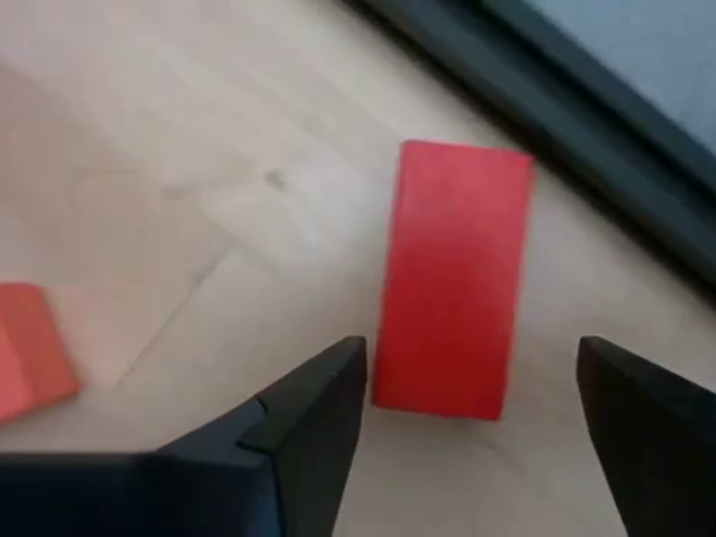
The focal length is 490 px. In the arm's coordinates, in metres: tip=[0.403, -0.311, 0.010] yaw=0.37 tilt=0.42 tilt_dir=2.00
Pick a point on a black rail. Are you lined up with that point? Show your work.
Black rail: pixel (646, 194)
Spot straight below the gripper: (472, 352)
Error right in the image ≈ 0.037 m
Error up in the image ≈ 0.034 m
Image right, in the arm's axes = (cos(yaw), sin(yaw)) = (cos(0.37), sin(0.37)) = (0.932, 0.362)
Image up, in the arm's axes = (-sin(yaw), cos(yaw)) = (-0.362, 0.932)
Move = error right × image right + error up × image up = 0.037 × (0.932, 0.362) + 0.034 × (-0.362, 0.932) = (0.022, 0.045) m
New position = tip + move = (0.403, -0.311) + (0.022, 0.045) = (0.425, -0.266) m
Distance to move = √(0.022² + 0.045²) = 0.050 m
Lined up (within 0.02 m)? 0.050 ≥ 0.02, so no
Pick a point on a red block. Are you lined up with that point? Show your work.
Red block: pixel (452, 276)
Spot straight below the gripper: (472, 352)
Error right in the image ≈ -0.004 m
Error up in the image ≈ 0.017 m
Image right, in the arm's axes = (cos(yaw), sin(yaw)) = (cos(0.37), sin(0.37)) = (0.932, 0.362)
Image up, in the arm's axes = (-sin(yaw), cos(yaw)) = (-0.362, 0.932)
Move = error right × image right + error up × image up = -0.004 × (0.932, 0.362) + 0.017 × (-0.362, 0.932) = (-0.010, 0.014) m
New position = tip + move = (0.403, -0.311) + (-0.010, 0.014) = (0.393, -0.297) m
Distance to move = √((-0.010)² + 0.014²) = 0.017 m
Lined up (within 0.02 m)? 0.017 < 0.02, so yes
